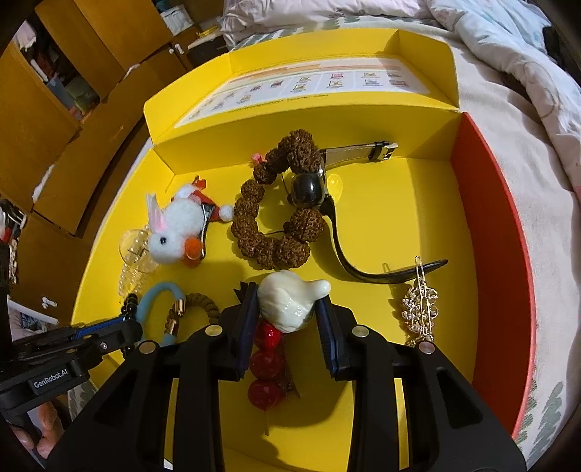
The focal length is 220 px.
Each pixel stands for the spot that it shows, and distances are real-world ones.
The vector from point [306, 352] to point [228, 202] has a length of 146 mm.
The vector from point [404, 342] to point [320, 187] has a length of 101 mm.
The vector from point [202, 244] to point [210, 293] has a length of 37 mm.
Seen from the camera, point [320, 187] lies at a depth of 121 mm.
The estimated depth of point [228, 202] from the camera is 204 mm.
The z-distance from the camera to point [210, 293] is 158 mm.
